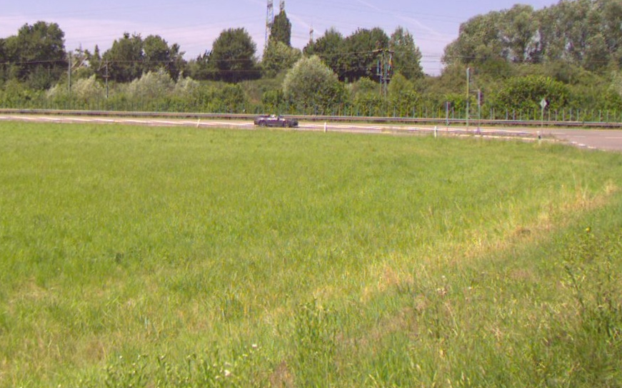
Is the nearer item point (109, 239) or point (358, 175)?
point (109, 239)

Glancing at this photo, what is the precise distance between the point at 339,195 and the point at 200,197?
396 cm

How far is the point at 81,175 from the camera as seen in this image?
72.6ft

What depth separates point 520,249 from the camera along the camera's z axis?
10468 millimetres

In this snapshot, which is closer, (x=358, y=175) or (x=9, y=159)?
(x=358, y=175)

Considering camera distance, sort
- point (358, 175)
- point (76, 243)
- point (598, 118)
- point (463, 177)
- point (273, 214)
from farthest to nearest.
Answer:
point (598, 118) → point (463, 177) → point (358, 175) → point (273, 214) → point (76, 243)

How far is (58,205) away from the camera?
16.3m

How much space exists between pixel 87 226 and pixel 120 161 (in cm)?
1355

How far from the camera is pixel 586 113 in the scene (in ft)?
265

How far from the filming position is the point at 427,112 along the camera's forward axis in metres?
82.7

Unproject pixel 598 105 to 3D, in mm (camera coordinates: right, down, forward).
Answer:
(29216, -9104, 80745)

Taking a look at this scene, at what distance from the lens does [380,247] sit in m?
13.1

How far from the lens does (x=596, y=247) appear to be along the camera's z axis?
979 cm

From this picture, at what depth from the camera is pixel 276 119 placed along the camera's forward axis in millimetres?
71530

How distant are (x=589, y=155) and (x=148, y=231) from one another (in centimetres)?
2821

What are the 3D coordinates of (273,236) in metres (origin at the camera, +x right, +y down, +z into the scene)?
(-0.77, 0.80, 14.18)

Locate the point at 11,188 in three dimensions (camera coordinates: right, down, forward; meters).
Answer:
(-8.60, -0.08, 19.37)

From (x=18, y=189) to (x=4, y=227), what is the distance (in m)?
6.36

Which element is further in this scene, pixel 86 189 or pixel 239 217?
pixel 86 189

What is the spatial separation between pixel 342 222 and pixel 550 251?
6634mm

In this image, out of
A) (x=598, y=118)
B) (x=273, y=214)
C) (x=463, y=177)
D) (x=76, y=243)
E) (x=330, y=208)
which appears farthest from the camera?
(x=598, y=118)

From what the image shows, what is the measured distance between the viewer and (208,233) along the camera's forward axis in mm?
13387

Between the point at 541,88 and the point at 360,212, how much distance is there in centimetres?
6888
